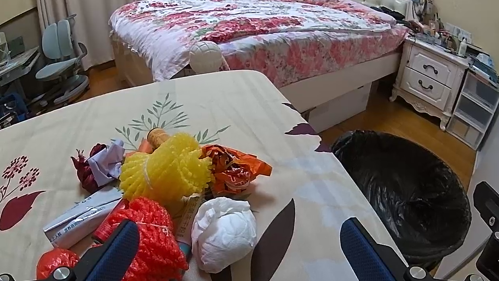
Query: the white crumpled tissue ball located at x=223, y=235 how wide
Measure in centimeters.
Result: 4.9 cm
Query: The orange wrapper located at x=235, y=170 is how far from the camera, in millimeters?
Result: 196 mm
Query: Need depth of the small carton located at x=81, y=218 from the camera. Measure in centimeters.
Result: 17.5 cm
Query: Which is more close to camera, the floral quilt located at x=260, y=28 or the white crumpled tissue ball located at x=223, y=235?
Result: The white crumpled tissue ball
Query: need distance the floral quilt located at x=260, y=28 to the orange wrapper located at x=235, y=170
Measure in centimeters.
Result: 77.1 cm
